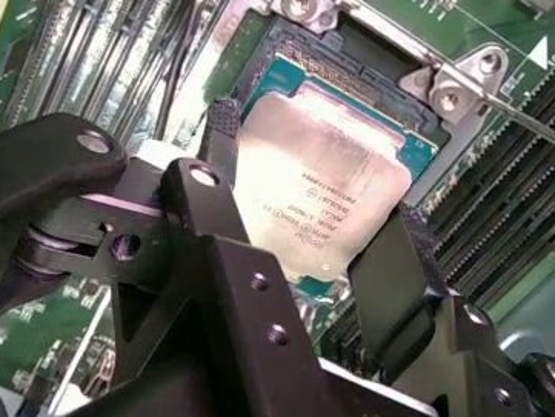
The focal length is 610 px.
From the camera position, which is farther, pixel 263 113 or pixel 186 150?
pixel 186 150

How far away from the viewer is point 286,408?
6.7cm

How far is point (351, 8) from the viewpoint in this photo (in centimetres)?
15.1

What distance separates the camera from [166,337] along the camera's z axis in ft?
0.30

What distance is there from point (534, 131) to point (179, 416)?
0.13 metres

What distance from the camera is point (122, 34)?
6.17 inches

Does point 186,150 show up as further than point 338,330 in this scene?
No

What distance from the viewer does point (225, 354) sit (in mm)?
74

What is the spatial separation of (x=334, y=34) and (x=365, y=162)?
3.7cm

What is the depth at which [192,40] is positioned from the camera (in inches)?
6.23

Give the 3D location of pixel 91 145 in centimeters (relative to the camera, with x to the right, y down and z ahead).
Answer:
(-3.2, -1.1, 10.3)

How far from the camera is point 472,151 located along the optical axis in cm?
17.3

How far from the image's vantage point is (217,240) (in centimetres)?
8.9

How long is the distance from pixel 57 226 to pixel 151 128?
77 millimetres

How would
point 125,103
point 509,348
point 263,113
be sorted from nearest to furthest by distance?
point 263,113 → point 125,103 → point 509,348

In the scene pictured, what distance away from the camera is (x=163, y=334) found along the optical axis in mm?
91

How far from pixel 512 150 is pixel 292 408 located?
12.6 centimetres

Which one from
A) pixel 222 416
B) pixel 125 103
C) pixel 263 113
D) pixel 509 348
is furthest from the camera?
pixel 509 348

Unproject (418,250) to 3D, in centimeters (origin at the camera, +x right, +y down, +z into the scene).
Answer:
(3.2, 0.9, 13.8)

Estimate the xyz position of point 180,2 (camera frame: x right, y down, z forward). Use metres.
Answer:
(-0.024, -0.051, 0.153)

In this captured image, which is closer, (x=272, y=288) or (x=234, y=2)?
(x=272, y=288)
